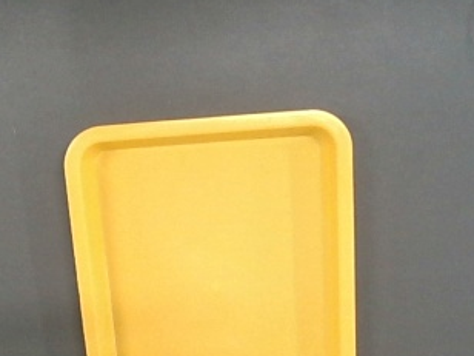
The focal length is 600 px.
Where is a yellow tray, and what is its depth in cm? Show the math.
Position in the image: (211, 224)
Opposite edges: (80, 291), (353, 275)
Span in pixels = √((353 - 80)² + (291 - 275)²) = 273 px
Physical span ≈ 26.5 cm
Depth = focal length × physical span / span in pixels = 600 × 26.5 / 273 = 58.2 cm
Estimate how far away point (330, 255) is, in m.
0.58
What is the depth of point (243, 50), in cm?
55.4
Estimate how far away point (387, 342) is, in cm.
61.0
